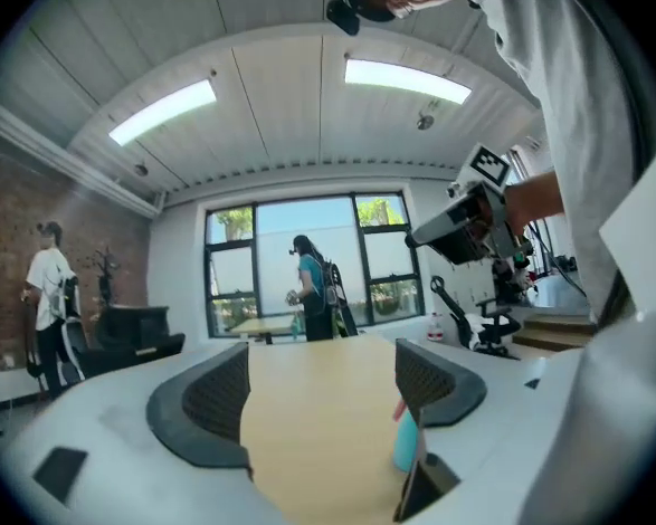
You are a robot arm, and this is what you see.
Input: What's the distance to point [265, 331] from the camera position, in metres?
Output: Approx. 1.498m
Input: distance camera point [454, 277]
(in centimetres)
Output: Approx. 198.6cm
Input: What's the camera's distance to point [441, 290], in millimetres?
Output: Approx. 1665mm
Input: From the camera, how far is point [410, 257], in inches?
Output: Approx. 109.0in
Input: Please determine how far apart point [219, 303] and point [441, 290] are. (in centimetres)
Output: Approx. 317.5cm
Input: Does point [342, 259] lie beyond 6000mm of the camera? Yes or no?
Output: No
